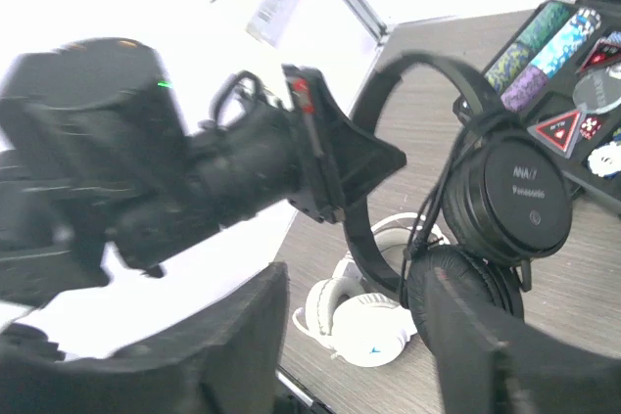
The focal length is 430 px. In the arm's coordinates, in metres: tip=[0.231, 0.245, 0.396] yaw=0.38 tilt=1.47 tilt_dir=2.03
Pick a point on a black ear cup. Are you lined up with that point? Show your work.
Black ear cup: pixel (489, 279)
Going straight down, the gripper lands at: (598, 412)
Offset right in the picture ≈ 0.017 m (measured in the arm's xy plane; from this camera angle, the point appears left of the landing spot)
Offset up in the picture ≈ 0.027 m
Picture right, in the arm's axes = (cos(yaw), sin(yaw)) = (cos(0.38), sin(0.38)) = (0.929, 0.371)
Picture up, in the arm's axes = (-sin(yaw), cos(yaw)) = (-0.371, 0.929)
Move = offset right × picture right + offset up × picture up = 0.017 × (0.929, 0.371) + 0.027 × (-0.371, 0.929) = (0.006, 0.031) m
Target = tip + move = (0.231, 0.245) + (0.006, 0.031) = (0.237, 0.276) m
Distance to move = √(0.006² + 0.031²) = 0.032 m
Lined up (within 0.02 m)? 0.032 ≥ 0.02, so no
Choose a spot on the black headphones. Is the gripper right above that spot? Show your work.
Black headphones: pixel (500, 196)
Going straight down, the gripper lands at: (598, 412)
Offset right in the picture ≈ 0.038 m (measured in the arm's xy plane; from this camera angle, the point appears left of the landing spot)
Offset up in the picture ≈ 0.055 m
Picture right, in the arm's axes = (cos(yaw), sin(yaw)) = (cos(0.38), sin(0.38)) = (0.929, 0.371)
Picture up, in the arm's axes = (-sin(yaw), cos(yaw)) = (-0.371, 0.929)
Move = offset right × picture right + offset up × picture up = 0.038 × (0.929, 0.371) + 0.055 × (-0.371, 0.929) = (0.015, 0.065) m
Target = tip + move = (0.231, 0.245) + (0.015, 0.065) = (0.246, 0.310) m
Distance to move = √(0.015² + 0.065²) = 0.067 m
Lined up (within 0.02 m)? 0.067 ≥ 0.02, so no
